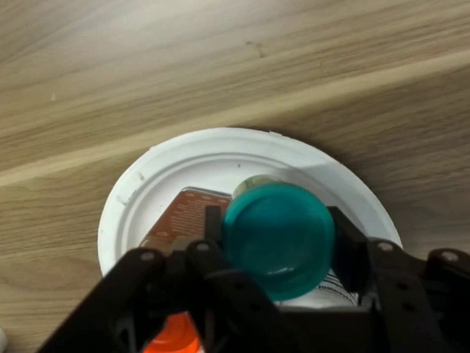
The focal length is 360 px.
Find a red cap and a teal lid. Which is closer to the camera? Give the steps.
Red cap: pixel (177, 331), depth: about 23.7 cm
Teal lid: pixel (277, 223), depth: about 15.4 cm
Depths: 15.4 < 23.7
Closer: teal lid
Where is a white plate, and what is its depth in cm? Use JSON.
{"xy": [212, 157], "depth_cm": 23.4}
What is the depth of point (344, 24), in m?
0.20
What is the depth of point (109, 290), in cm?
10.0
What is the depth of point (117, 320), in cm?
9.0
